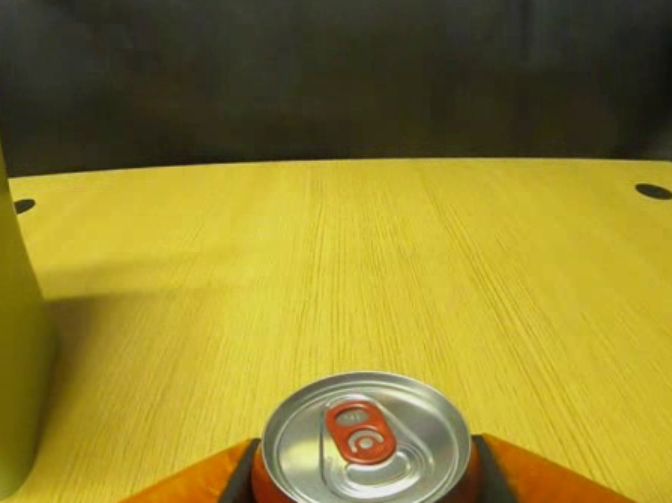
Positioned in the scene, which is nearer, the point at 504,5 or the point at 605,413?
the point at 605,413

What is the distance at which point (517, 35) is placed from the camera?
557 mm

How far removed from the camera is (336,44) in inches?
22.47

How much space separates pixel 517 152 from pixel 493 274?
0.371 m

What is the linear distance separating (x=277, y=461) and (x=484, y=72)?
622 mm

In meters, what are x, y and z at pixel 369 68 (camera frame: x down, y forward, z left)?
(-0.274, 0.590, -0.041)

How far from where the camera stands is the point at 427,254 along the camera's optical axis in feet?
1.301

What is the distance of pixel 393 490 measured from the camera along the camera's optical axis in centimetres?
10.7

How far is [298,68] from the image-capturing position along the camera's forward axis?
58.9 centimetres

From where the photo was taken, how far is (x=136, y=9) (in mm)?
531

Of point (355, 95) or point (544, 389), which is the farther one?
point (355, 95)

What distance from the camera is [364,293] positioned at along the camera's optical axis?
349 millimetres

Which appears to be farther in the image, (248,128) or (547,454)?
(248,128)

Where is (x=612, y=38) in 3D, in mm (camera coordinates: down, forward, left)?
(-345, 537, -389)

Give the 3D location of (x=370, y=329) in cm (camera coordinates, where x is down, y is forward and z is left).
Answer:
(5.9, 31.2, -2.2)

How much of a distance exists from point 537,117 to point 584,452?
560 millimetres

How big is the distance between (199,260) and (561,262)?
308mm

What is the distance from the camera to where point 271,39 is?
56.5 centimetres

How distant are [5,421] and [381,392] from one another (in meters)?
0.198

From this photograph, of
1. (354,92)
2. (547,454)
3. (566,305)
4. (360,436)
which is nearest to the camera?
(360,436)

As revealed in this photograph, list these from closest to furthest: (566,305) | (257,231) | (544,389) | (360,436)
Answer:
1. (360,436)
2. (544,389)
3. (566,305)
4. (257,231)

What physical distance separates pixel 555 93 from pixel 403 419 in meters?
0.637

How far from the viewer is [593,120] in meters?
0.612
